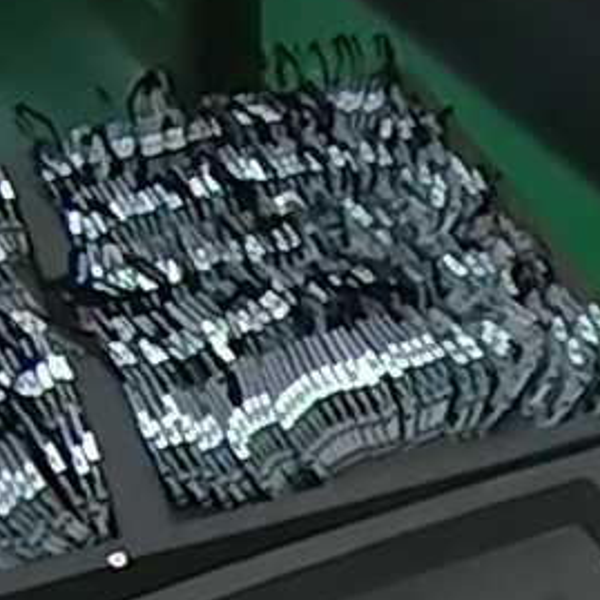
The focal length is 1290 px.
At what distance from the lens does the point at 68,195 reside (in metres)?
0.62

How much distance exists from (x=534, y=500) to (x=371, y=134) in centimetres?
24.7

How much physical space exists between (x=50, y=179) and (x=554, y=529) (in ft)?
0.99

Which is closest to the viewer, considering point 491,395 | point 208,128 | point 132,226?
point 491,395

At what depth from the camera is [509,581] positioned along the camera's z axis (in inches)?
17.99

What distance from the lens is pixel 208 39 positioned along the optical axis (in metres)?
0.87

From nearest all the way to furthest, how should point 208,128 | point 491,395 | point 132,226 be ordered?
point 491,395 < point 132,226 < point 208,128

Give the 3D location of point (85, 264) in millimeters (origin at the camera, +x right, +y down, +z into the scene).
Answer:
(-95, -16, 572)

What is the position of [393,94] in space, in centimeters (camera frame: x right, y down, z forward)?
(4.7, -10.4, 68.9)

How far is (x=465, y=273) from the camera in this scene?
0.57 metres

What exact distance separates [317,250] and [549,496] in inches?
6.62

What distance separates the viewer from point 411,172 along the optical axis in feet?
2.07

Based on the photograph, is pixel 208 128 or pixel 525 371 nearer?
pixel 525 371

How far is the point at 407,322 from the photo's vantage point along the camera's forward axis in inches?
21.71

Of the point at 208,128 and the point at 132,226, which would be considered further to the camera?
the point at 208,128

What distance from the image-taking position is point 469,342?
0.53m

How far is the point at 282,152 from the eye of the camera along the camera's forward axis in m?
0.65

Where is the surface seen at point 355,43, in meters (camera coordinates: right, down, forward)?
(0.029, -0.137, 0.725)

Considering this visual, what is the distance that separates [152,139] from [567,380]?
252 mm

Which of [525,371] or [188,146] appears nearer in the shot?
[525,371]

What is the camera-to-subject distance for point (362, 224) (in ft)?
1.97

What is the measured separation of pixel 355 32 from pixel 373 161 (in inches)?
4.64

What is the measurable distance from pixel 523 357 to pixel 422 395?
46 mm
